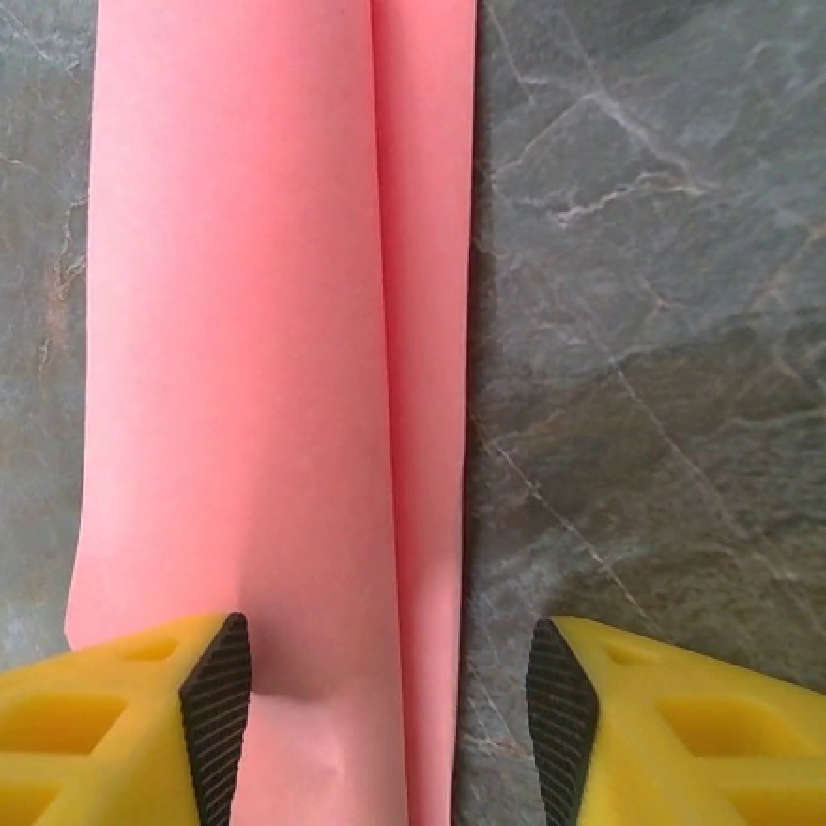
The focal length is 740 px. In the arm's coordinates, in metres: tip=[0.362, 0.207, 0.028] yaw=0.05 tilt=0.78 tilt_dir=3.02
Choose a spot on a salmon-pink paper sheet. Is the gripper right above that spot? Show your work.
Salmon-pink paper sheet: at (280, 239)
Spot straight below the gripper: (415, 630)
Gap right in the image ≈ -0.017 m
Gap up in the image ≈ 0.050 m
Image right, in the arm's axes = (cos(yaw), sin(yaw)) = (cos(0.05), sin(0.05)) = (0.999, 0.050)
Image up, in the arm's axes = (-sin(yaw), cos(yaw)) = (-0.050, 0.999)
Move = gap right × image right + gap up × image up = -0.017 × (0.999, 0.050) + 0.050 × (-0.050, 0.999) = (-0.019, 0.049) m
Target = tip + move = (0.362, 0.207) + (-0.019, 0.049) = (0.343, 0.256) m
Distance to move = √((-0.019)² + 0.049²) = 0.053 m
Lined up (within 0.02 m)? 0.053 ≥ 0.02, so no
